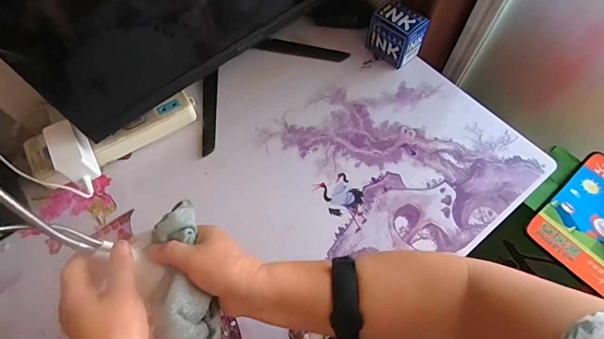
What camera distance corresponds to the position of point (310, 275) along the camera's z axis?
321mm

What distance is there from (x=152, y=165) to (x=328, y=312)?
13.31 inches

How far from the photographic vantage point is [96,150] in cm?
47.8

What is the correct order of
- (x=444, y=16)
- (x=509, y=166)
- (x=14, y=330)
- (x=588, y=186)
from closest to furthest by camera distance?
(x=14, y=330), (x=509, y=166), (x=588, y=186), (x=444, y=16)

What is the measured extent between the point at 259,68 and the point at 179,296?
1.278 feet

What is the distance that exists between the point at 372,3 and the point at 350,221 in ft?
1.203

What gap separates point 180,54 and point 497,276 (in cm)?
58.1

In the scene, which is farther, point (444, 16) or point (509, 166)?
point (444, 16)

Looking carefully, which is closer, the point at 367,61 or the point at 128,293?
the point at 128,293

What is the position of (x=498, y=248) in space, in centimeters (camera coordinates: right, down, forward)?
(36.0, 14.6, 65.8)

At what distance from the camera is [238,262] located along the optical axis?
324 mm

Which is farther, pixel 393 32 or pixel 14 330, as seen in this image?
pixel 393 32

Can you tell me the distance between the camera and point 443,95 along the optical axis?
542mm

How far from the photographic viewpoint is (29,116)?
1.591 ft

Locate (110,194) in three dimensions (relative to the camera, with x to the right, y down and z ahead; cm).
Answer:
(-27.0, 3.6, 49.2)

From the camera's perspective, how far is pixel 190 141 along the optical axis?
1.699ft

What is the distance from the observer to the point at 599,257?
1.650ft

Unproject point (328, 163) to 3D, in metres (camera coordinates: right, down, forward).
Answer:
(0.037, -0.008, 0.504)

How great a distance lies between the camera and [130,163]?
0.512 m

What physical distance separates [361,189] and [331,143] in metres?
0.082

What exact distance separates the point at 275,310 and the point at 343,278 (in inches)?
2.65

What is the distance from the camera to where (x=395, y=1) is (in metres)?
0.539

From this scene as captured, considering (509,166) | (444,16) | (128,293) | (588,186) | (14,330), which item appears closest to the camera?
(128,293)
